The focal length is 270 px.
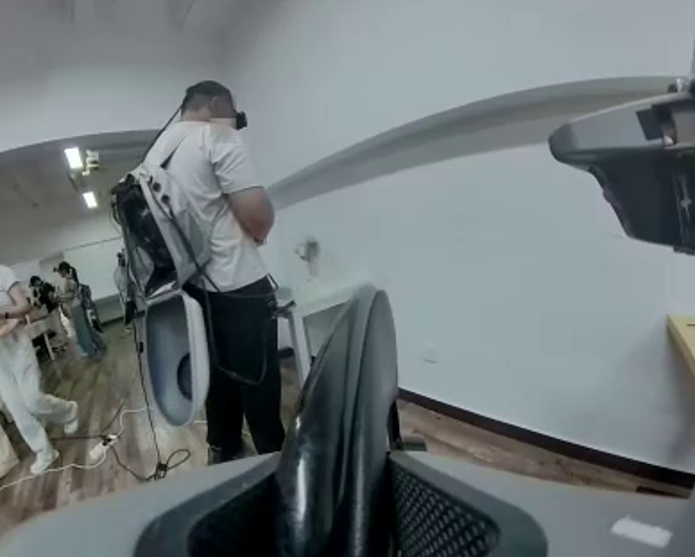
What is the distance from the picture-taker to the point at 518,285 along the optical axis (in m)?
1.055

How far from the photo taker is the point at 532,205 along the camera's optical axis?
969 millimetres

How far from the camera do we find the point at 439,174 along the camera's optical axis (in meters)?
1.229

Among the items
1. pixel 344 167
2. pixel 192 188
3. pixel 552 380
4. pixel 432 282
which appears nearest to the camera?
pixel 192 188

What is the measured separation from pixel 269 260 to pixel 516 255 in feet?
6.561

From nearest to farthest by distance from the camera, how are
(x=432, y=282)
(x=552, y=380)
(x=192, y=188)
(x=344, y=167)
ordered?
1. (x=192, y=188)
2. (x=552, y=380)
3. (x=432, y=282)
4. (x=344, y=167)

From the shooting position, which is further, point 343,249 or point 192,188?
point 343,249

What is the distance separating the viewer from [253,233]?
98.5cm

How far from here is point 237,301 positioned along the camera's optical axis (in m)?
0.946

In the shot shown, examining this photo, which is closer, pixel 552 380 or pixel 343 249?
pixel 552 380

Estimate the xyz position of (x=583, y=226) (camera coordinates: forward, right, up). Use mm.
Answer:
(844, 874, 224)

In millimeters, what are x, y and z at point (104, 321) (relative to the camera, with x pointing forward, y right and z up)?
(4120, -4711, -664)

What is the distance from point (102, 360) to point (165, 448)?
111.16 inches

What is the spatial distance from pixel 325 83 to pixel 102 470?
260.1 centimetres

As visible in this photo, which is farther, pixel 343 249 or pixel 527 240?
pixel 343 249

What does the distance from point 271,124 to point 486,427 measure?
2.339 m

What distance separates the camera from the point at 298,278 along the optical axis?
2.135m

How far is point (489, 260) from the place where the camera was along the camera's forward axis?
113.2cm

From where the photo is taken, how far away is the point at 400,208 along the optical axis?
4.636 ft

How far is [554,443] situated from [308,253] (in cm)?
182.4

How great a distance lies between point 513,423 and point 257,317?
1.317 m

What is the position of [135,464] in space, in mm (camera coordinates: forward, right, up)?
(1083, -1252, -1044)

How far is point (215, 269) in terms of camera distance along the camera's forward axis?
92.2 centimetres
